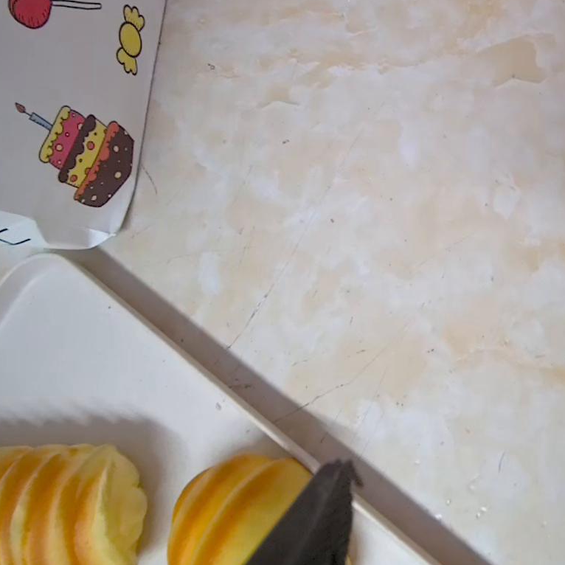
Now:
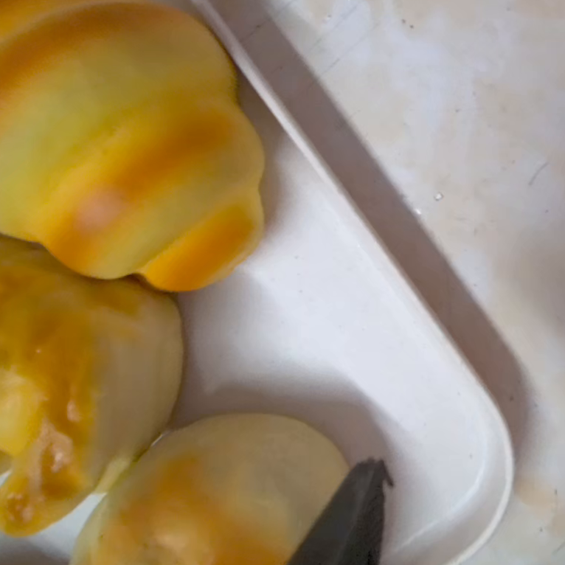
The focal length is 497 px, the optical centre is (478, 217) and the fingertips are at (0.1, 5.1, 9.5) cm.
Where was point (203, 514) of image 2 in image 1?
out of view
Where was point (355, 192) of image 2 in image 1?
[399, 519]
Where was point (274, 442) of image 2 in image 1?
out of view
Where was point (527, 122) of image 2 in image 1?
[484, 433]
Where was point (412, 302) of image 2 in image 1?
out of view
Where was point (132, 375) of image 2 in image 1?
out of view
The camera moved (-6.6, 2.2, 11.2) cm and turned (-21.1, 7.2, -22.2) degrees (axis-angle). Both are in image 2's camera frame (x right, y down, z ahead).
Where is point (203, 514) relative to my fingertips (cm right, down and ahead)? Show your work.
Same point in image 1: out of view, so can't triangulate
Depth by eye ≈ 13.1 cm
Right of the camera ≈ -7.3 cm
Down from the camera ≈ 7.3 cm
From the fingertips = (right, down, depth) − fingertips = (-7.3, 7.3, 13.1) − (0.1, 5.1, 9.5) = (-7.4, 2.2, 3.6) cm
Would the fingertips close on that exact spot? no
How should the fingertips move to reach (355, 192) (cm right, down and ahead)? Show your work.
Same point in image 1: (399, 519)
Lens distortion: small, but non-square pixels can throw off triangulation
Depth by eye ≈ 15.8 cm
Right of the camera = (x − centre x) × depth ÷ focal length = (355 − 478) × 15.8 ÷ 497 = -3.9 cm
Down from the camera = (y − centre y) × depth ÷ focal length = (192 − 217) × 15.8 ÷ 497 = -0.8 cm
From the fingertips = (right, down, depth) − fingertips = (-3.9, -0.8, 15.8) − (0.1, 5.1, 9.5) = (-4.0, -5.9, 6.3) cm
Would the fingertips close on that exact spot? no
